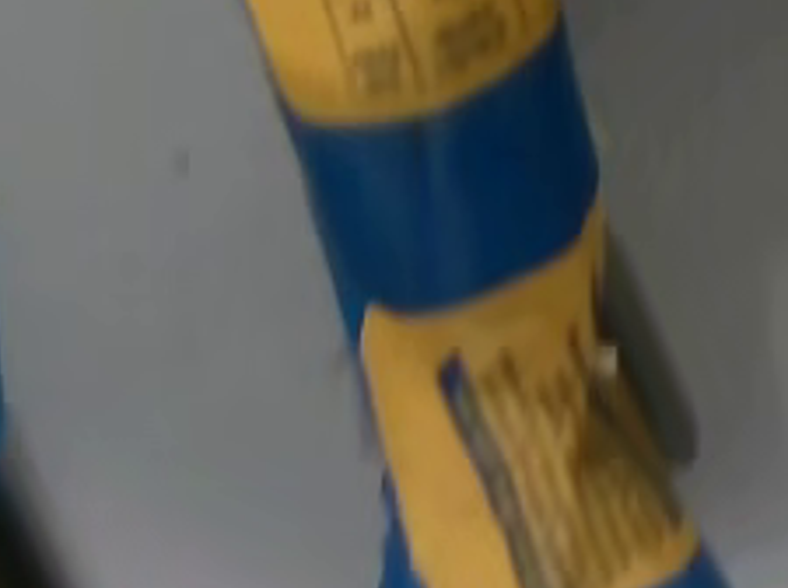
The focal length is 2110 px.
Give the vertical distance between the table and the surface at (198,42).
Its height is 0.000 m.
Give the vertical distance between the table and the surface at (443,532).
It's 0.030 m up.
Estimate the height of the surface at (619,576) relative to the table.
Its height is 0.026 m.
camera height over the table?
The camera is at 0.229 m.
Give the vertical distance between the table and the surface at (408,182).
Its height is 0.033 m.
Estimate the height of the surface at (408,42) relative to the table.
Its height is 0.033 m.
